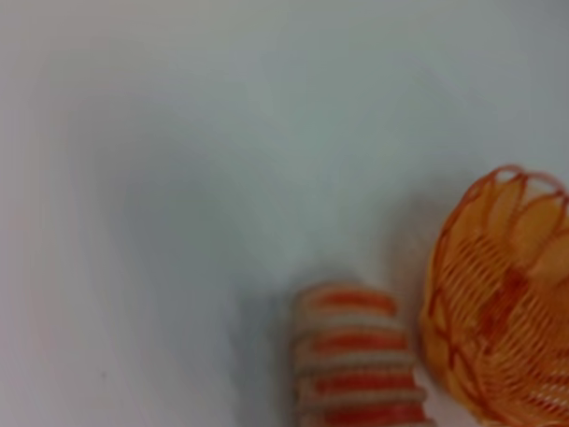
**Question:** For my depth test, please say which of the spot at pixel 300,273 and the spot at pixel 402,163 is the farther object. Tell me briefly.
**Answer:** It would be the spot at pixel 402,163.

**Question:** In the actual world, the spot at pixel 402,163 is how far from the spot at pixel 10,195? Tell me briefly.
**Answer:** Around 23.7 centimeters.

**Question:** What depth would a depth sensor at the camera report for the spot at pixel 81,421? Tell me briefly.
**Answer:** Roughly 20.8 centimeters from the viewpoint.

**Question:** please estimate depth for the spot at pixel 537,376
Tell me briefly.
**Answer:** It's roughly 32.0 centimeters from the lens.

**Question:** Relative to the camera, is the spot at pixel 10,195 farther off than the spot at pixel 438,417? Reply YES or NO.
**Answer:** NO.

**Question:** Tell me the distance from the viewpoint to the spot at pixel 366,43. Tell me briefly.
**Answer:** About 41.9 centimeters.

